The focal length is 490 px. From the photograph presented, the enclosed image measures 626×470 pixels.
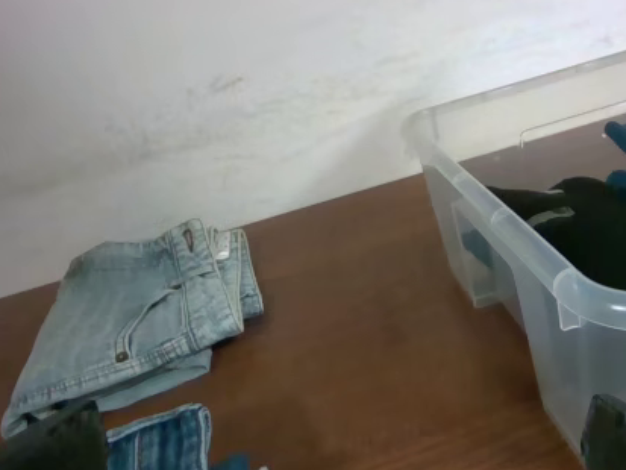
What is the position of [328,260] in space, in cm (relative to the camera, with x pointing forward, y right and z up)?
(50.7, 1.6, -2.6)

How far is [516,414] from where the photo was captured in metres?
0.280

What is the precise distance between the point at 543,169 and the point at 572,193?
78mm

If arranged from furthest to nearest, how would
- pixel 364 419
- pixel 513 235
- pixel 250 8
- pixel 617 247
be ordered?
1. pixel 250 8
2. pixel 364 419
3. pixel 617 247
4. pixel 513 235

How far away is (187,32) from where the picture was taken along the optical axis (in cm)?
54.8

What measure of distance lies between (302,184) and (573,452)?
1.464ft

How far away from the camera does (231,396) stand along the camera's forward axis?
370mm

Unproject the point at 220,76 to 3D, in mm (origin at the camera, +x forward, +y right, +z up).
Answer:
(569, -103, 178)

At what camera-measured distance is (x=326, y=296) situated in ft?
1.475

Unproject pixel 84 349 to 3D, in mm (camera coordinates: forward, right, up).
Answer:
(403, -182, -92)

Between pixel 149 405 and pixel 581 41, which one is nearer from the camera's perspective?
pixel 149 405

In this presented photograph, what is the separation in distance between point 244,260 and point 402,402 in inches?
9.91

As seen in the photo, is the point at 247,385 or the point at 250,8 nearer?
the point at 247,385

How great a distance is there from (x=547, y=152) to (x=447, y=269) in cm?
13.0

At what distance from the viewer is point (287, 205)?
0.639 meters

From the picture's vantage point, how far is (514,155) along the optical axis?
1.309 feet

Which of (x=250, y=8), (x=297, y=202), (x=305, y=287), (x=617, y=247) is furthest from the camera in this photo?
(x=297, y=202)

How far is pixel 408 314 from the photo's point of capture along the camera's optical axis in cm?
39.3

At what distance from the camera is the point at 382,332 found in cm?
38.2

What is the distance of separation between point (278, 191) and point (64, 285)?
0.856 feet

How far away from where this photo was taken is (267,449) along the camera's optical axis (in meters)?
0.316

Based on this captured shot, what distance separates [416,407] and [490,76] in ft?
1.429
